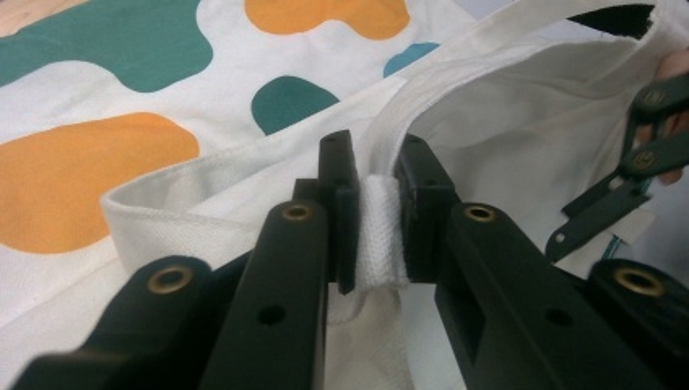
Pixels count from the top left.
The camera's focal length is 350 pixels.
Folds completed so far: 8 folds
<question>Distance between the white woven strap at (377,244) and the printed cloth at (122,186) please</question>
<answer>13.1cm.</answer>
<question>Range to the spot at (475,290)?</question>
<answer>6.5cm.</answer>
<question>depth from camera for the white woven strap at (377,244)</question>
<answer>8.9cm.</answer>
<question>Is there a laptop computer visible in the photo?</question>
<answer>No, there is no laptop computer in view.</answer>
<question>How far is the printed cloth at (122,186) from me, looking through this camera?</question>
<answer>16.0cm.</answer>
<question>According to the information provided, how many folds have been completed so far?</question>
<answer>A total of 8 folds have been completed so far.</answer>
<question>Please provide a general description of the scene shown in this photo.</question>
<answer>Two dark gripper jaws in the foreground are closed on a white fabric strap. Around and behind them lies white cloth, part of which is printed with rounded patches of green, orange and blue. Another dark gripper and part of a hand appear at the right edge.</answer>
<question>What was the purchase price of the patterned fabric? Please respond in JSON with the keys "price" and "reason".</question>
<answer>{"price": null, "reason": "The price of the fabric cannot be determined from the photo."}</answer>
